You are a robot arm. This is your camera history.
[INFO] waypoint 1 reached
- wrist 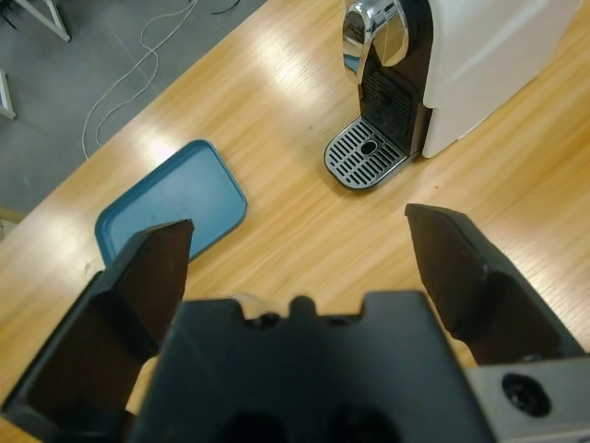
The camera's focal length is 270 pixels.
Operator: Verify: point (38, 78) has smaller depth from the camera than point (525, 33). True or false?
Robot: False
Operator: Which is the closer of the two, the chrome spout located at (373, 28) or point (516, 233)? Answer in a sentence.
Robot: The chrome spout located at (373, 28) is nearer the lens.
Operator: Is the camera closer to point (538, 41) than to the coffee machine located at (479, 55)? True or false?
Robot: False
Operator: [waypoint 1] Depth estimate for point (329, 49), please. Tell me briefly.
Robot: 415 millimeters from the camera.
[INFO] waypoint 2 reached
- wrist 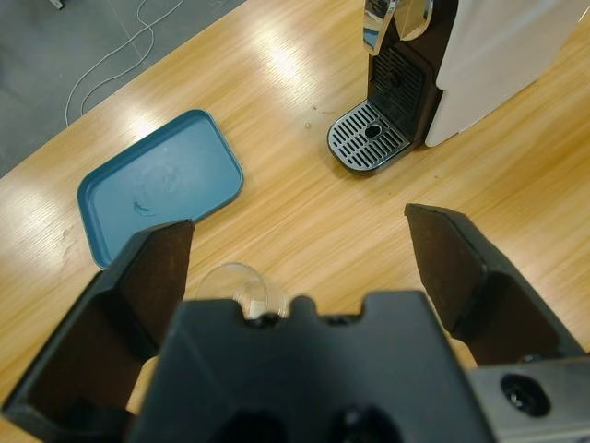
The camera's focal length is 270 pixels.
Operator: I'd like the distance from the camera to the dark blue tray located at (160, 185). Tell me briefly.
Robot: 398 millimeters, roughly.
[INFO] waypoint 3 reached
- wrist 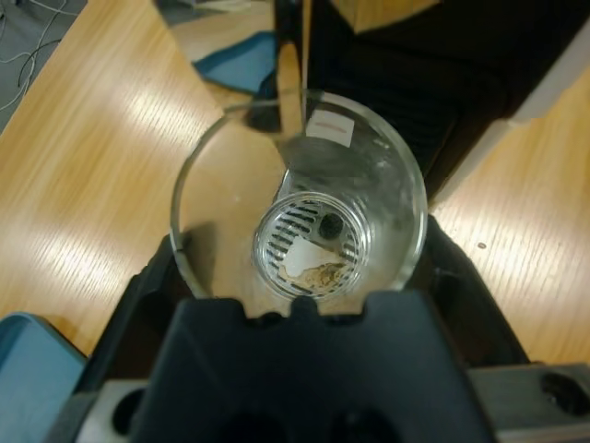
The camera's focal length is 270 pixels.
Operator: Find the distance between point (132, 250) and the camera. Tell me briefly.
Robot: 213 millimeters.
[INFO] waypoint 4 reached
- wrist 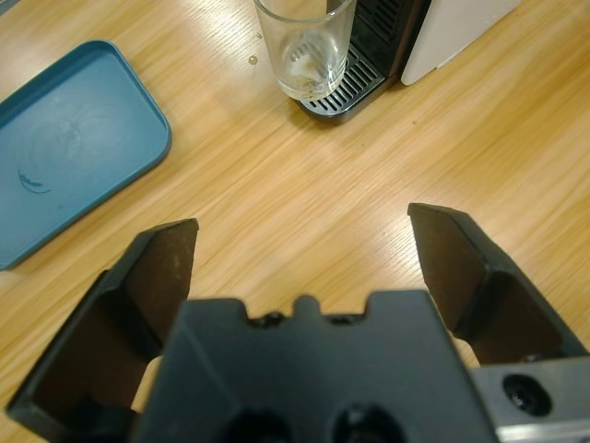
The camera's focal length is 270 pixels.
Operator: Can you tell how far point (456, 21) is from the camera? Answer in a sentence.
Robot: I'd say 220 millimeters.
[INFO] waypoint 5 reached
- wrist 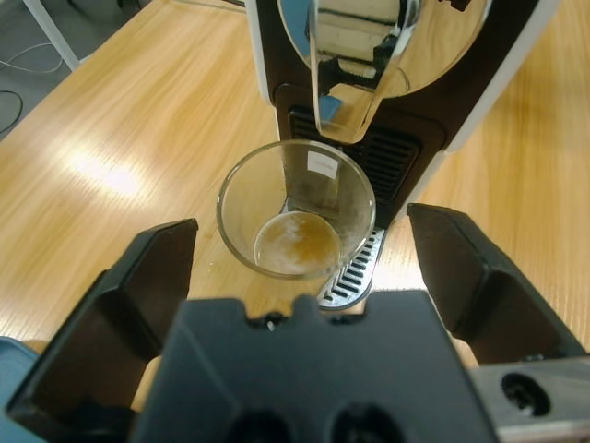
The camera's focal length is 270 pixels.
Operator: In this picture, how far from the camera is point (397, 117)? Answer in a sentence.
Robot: The camera is 126 millimeters from point (397, 117).
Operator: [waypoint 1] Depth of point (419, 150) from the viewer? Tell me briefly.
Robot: 315 millimeters, roughly.
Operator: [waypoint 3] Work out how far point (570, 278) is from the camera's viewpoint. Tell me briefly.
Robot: Maybe 154 millimeters.
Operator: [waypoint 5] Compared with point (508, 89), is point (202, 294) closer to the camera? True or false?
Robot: True
